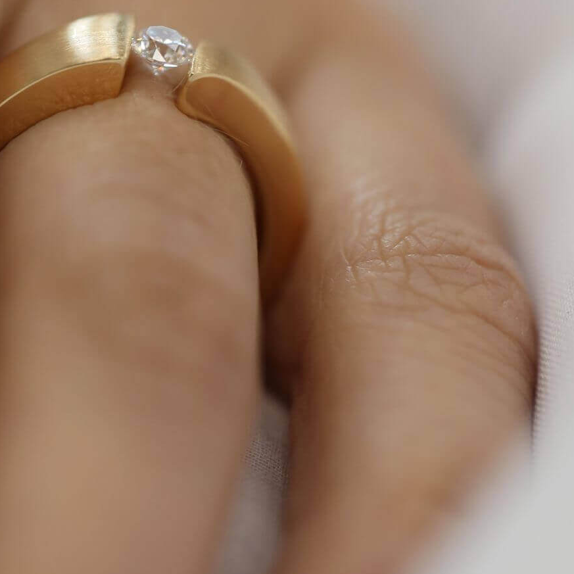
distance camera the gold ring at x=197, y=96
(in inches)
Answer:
4.4
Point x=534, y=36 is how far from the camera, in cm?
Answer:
14.1
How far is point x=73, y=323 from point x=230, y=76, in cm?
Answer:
2.2
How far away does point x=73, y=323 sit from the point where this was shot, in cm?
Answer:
9.7
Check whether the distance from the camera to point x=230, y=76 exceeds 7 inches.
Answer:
No
